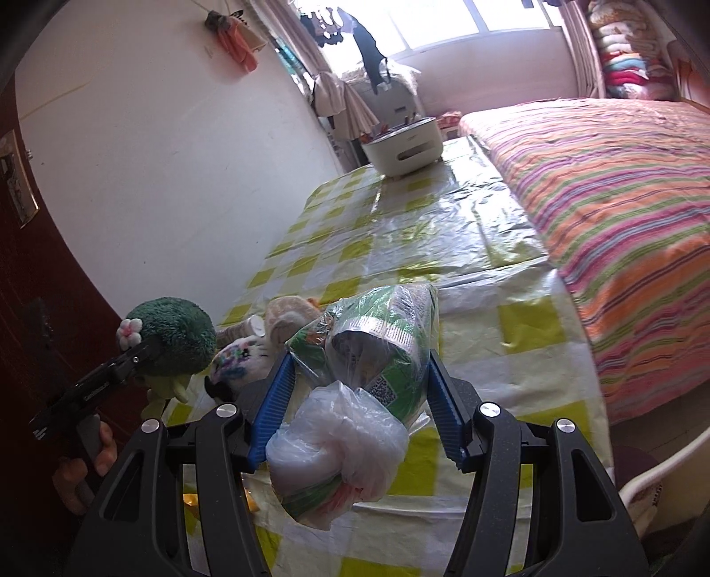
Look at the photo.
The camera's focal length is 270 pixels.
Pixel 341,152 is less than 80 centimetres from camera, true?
No
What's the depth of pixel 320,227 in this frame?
Around 63.1 centimetres
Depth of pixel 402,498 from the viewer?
Around 14.8 centimetres
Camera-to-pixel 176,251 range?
Around 59.3 centimetres
